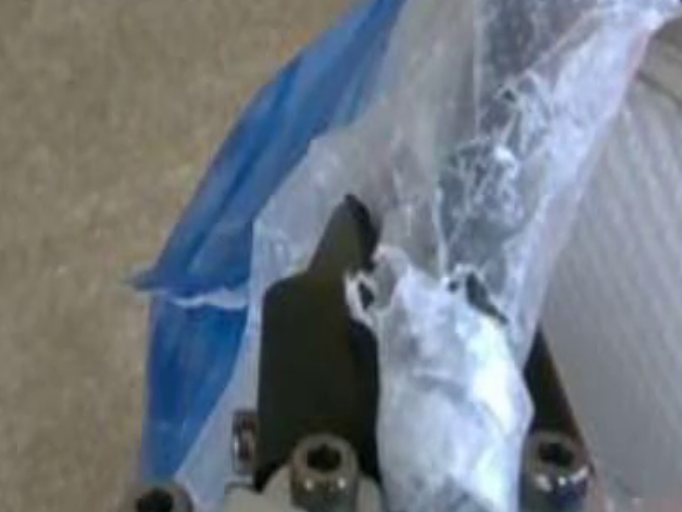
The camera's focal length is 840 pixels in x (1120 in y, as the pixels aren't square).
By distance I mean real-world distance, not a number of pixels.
* **Euclidean the spot at pixel (x=520, y=478)–the spot at pixel (x=209, y=83):** 16.9 inches
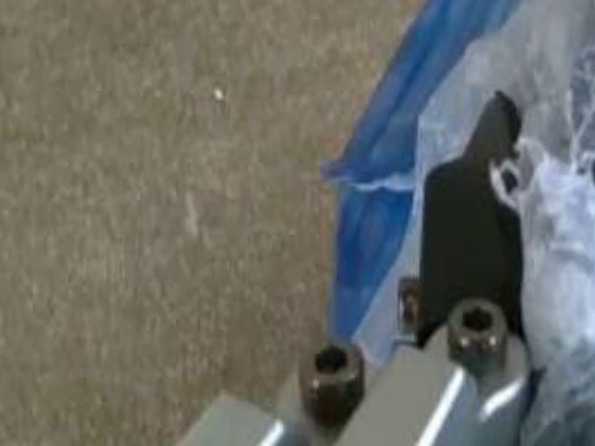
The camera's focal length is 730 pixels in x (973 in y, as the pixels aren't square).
* **Euclidean the spot at pixel (x=24, y=343)–the spot at pixel (x=209, y=66):** 5.6 inches
